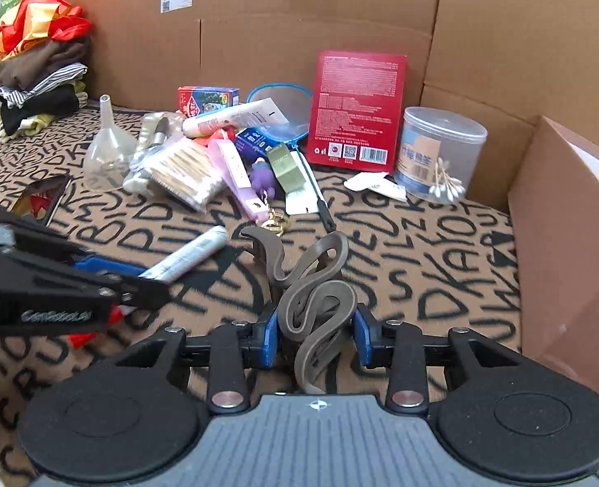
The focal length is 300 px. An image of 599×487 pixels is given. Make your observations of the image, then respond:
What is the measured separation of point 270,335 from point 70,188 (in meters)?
0.338

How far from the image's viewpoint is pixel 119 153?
0.296 metres

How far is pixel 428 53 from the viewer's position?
0.926 ft

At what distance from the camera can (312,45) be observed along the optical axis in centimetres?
33.2

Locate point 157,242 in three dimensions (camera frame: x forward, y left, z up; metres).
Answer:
(0.233, 0.117, 0.000)

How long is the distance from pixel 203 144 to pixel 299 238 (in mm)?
171

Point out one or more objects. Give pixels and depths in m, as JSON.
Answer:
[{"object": "cardboard wall", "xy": [310, 20], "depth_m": 0.312}]

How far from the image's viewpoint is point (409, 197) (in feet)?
0.987

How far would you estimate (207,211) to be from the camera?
27.2 centimetres

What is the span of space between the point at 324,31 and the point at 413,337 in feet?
1.220

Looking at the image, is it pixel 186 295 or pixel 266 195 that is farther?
pixel 266 195

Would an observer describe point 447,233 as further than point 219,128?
No

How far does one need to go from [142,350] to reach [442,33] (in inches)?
15.08

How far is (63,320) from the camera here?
90 mm

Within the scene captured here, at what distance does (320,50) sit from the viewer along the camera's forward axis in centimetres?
29.9

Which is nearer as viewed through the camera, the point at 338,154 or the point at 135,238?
the point at 135,238

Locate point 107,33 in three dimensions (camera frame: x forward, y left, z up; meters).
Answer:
(0.447, 0.427, 0.444)

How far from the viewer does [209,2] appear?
1.114 ft
